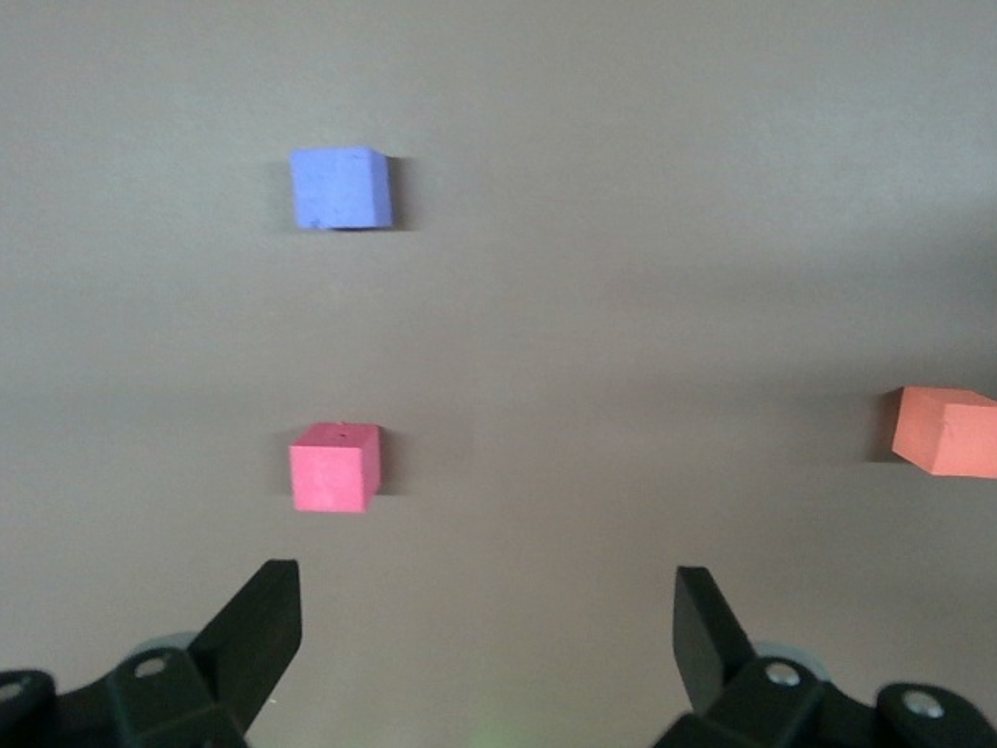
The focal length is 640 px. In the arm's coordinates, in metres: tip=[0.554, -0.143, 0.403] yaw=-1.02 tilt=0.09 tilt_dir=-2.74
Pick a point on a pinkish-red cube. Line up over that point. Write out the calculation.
Pinkish-red cube: at (336, 466)
Where the gripper would land: (522, 348)
Gap right in the picture ≈ -0.157 m
Gap up in the picture ≈ -0.088 m
Picture right, in the arm's axes = (cos(yaw), sin(yaw)) = (cos(-1.02), sin(-1.02)) = (0.523, -0.852)
Picture up, in the arm's axes = (-sin(yaw), cos(yaw)) = (0.852, 0.523)
Move = gap right × picture right + gap up × picture up = -0.157 × (0.523, -0.852) + (-0.088) × (0.852, 0.523) = (-0.157, 0.088) m
Target = tip + move = (0.554, -0.143) + (-0.157, 0.088) = (0.397, -0.055) m
Length of the move = √((-0.157)² + 0.088²) = 0.180 m
Lined up before the move (within 0.02 m)? 0.180 ≥ 0.02, so no
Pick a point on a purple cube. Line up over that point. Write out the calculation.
Purple cube: at (341, 187)
Where the gripper would land: (522, 348)
Gap right in the picture ≈ -0.134 m
Gap up in the picture ≈ 0.137 m
Picture right, in the arm's axes = (cos(yaw), sin(yaw)) = (cos(-1.02), sin(-1.02)) = (0.523, -0.852)
Picture up, in the arm's axes = (-sin(yaw), cos(yaw)) = (0.852, 0.523)
Move = gap right × picture right + gap up × picture up = -0.134 × (0.523, -0.852) + 0.137 × (0.852, 0.523) = (0.047, 0.186) m
Target = tip + move = (0.554, -0.143) + (0.047, 0.186) = (0.601, 0.043) m
Length of the move = √(0.047² + 0.186²) = 0.192 m
Lined up before the move (within 0.02 m)? 0.192 ≥ 0.02, so no
